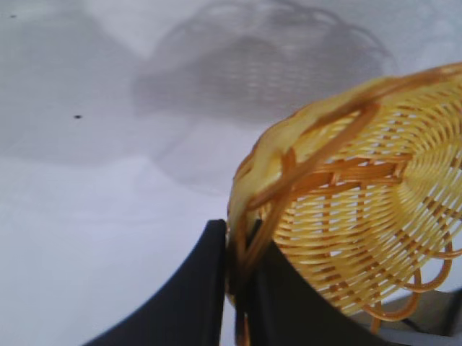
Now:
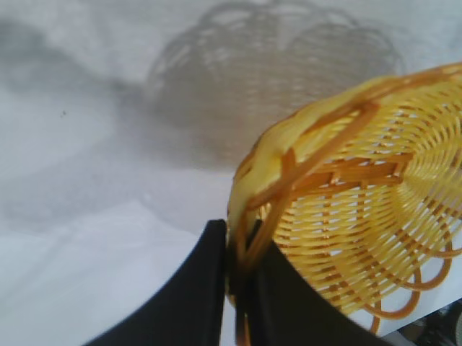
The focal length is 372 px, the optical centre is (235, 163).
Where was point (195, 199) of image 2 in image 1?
[228, 176]
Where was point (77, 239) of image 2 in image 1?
[151, 214]
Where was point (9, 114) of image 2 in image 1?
[92, 142]
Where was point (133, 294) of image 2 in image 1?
hidden
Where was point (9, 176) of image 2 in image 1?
[101, 179]
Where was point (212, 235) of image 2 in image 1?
on the gripper
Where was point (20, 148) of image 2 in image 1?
[103, 161]
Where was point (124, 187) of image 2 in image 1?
[173, 175]
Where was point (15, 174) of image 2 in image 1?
[104, 177]
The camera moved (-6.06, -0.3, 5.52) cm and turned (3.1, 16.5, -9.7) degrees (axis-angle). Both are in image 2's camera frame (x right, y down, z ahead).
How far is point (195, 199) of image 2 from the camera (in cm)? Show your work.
In image 1: (228, 176)
Lens distortion: small
Corrected for the turn = (228, 176) rotated by (-3.1, -16.5, 9.7) degrees = (113, 187)
Parallax in x = 113 - 195 = -82 px
Pixels from centre = 113 - 235 = -122 px
Depth = (focal length * move right - pixels from centre * move ahead) / parallax = (372 * (-6.06) - (-122) * 5.52) / (-82) = (-2254.32 - (-673.44)) / (-82) = -1580.88 / (-82) = 19.3 cm
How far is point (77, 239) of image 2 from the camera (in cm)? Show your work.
In image 1: (151, 214)
Lens distortion: small
Corrected for the turn = (151, 214) rotated by (-3.1, -16.5, 9.7) degrees = (15, 215)
Parallax in x = 15 - 77 = -62 px
Pixels from centre = 15 - 235 = -220 px
Depth = (focal length * move right - pixels from centre * move ahead) / parallax = (372 * (-6.06) - (-220) * 5.52) / (-62) = (-2254.32 - (-1214.4)) / (-62) = -1039.92 / (-62) = 16.8 cm
